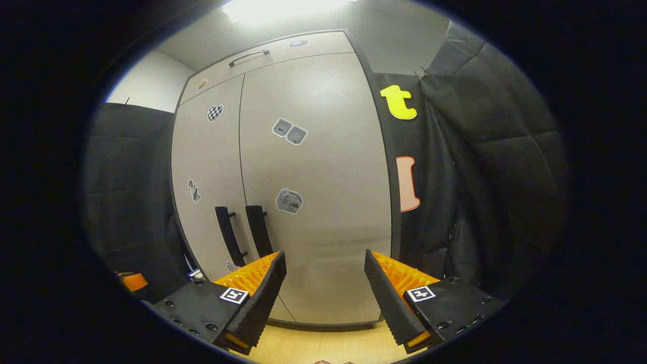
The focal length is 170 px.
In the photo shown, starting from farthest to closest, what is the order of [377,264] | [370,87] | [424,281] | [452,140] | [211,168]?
[452,140] → [211,168] → [370,87] → [377,264] → [424,281]

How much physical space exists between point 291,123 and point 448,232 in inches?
36.09

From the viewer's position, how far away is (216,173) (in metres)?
0.262

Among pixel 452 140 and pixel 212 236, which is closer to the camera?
pixel 212 236

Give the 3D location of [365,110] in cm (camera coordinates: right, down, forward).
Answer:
(6.5, -13.5, 22.8)

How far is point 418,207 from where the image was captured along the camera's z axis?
2.453 feet

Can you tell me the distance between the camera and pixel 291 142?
0.799 ft

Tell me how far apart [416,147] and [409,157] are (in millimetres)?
78

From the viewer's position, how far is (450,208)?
24.83 inches

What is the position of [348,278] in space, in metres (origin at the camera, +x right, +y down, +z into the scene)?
(0.044, 0.198, 0.257)

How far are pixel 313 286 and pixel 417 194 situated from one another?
72.0 centimetres

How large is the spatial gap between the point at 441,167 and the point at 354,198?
0.680m

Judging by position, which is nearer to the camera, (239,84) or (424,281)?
(424,281)

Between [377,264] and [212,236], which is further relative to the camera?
[212,236]

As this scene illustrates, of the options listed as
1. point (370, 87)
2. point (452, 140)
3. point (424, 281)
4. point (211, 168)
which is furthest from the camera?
point (452, 140)

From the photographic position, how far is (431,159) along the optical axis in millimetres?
697

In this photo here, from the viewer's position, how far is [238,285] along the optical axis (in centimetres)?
7.7

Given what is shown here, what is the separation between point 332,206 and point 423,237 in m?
0.780

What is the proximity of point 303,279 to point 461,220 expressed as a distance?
773 millimetres

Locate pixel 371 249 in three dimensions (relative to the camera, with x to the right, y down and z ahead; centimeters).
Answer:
(7.9, 12.3, 24.8)

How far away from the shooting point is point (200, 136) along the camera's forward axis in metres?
0.261

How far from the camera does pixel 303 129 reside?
240 mm

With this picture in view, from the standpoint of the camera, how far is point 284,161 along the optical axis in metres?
0.247
